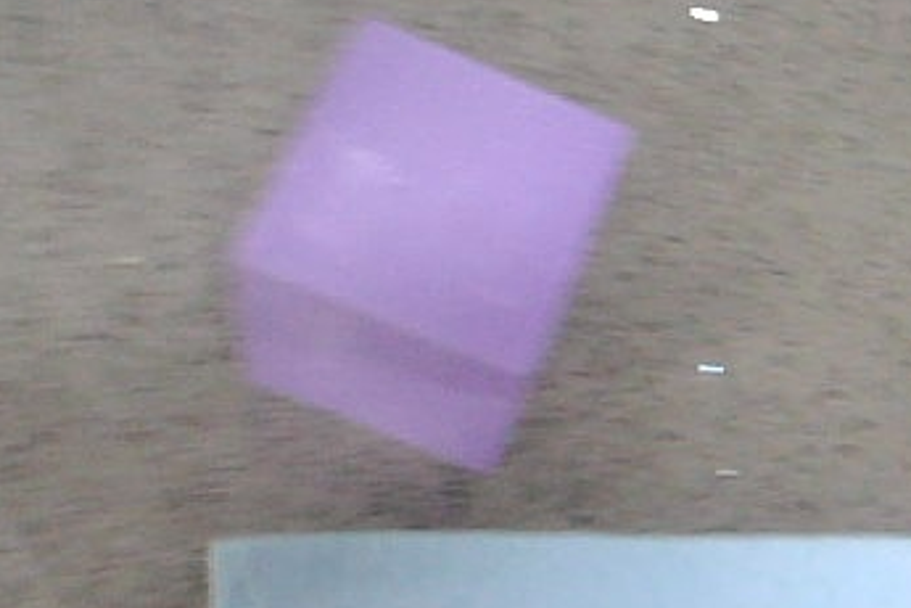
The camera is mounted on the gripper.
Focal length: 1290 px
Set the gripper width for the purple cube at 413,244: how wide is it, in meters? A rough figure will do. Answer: 0.06 meters.
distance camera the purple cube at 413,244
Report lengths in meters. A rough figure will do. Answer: 0.24 meters.
